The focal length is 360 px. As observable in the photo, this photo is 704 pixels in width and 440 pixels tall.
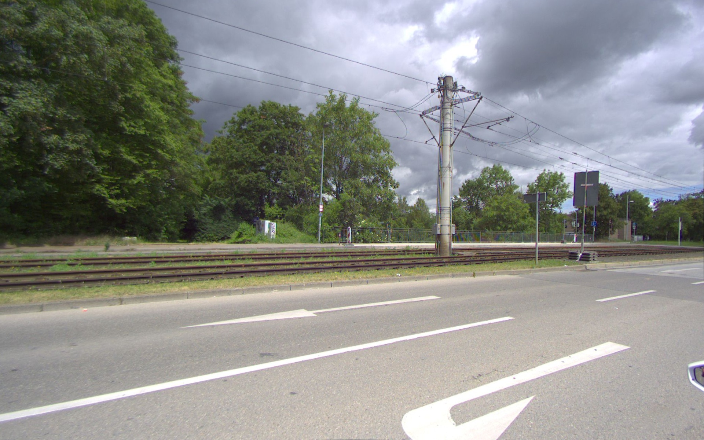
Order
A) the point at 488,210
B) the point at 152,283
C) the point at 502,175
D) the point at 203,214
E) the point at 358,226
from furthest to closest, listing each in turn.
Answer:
the point at 502,175 → the point at 488,210 → the point at 203,214 → the point at 358,226 → the point at 152,283

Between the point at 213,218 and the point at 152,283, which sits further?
the point at 213,218

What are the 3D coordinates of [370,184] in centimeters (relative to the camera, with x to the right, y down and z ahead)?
(139, -330, 3242)

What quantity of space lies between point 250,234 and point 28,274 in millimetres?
19686

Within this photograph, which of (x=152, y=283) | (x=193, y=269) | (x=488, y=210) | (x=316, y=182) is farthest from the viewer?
(x=488, y=210)

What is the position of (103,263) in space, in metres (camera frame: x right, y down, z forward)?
(-7.47, 1.17, 10.72)

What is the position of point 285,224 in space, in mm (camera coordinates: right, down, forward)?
(-5371, 178, 28175)

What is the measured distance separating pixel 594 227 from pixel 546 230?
22.0 metres

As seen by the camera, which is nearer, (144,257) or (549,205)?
(144,257)

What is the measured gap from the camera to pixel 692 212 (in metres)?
69.8

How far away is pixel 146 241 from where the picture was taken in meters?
19.6

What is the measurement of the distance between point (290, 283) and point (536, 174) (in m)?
51.0

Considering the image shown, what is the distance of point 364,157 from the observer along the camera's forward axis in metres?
29.7

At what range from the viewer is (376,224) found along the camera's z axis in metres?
29.2

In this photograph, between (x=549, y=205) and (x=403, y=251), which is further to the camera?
(x=549, y=205)

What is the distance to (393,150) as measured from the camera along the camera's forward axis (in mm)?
33104

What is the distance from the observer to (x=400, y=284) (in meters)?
8.86

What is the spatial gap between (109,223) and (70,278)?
1842 centimetres

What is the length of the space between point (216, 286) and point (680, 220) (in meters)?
87.3

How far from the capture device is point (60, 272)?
8.70 metres

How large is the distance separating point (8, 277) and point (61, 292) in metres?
2.92

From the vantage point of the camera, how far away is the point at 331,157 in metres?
33.9

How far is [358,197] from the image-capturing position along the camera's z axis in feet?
101
